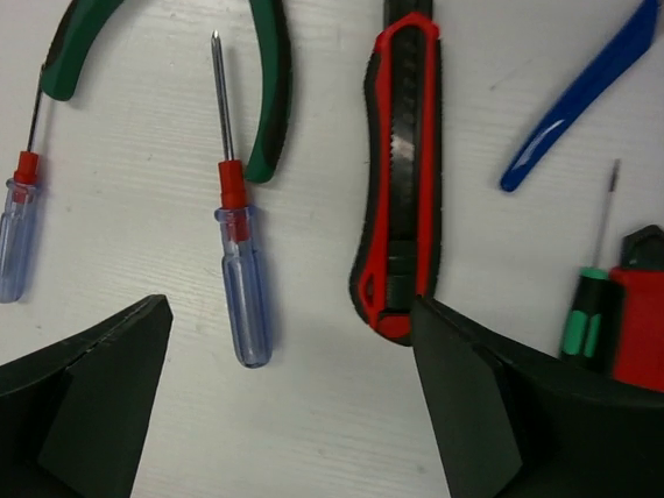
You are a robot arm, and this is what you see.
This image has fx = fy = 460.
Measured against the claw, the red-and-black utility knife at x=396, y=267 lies right.
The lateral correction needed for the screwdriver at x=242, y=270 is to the left.
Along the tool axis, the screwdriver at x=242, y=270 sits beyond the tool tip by 2.0 inches.
